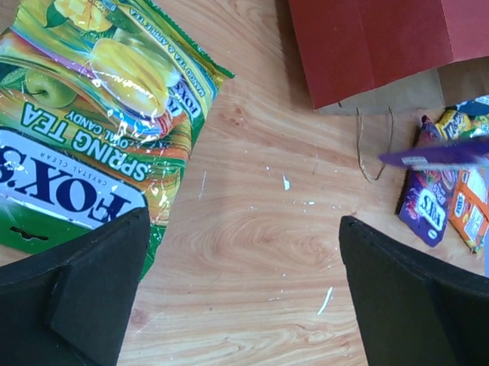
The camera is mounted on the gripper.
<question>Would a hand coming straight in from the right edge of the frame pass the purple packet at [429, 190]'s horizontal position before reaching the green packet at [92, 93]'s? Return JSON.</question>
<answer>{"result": "yes"}</answer>
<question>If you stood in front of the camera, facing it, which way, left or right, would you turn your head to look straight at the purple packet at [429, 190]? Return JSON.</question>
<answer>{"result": "left"}</answer>
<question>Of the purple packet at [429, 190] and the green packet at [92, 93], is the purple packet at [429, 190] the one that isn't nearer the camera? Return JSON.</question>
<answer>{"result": "yes"}</answer>
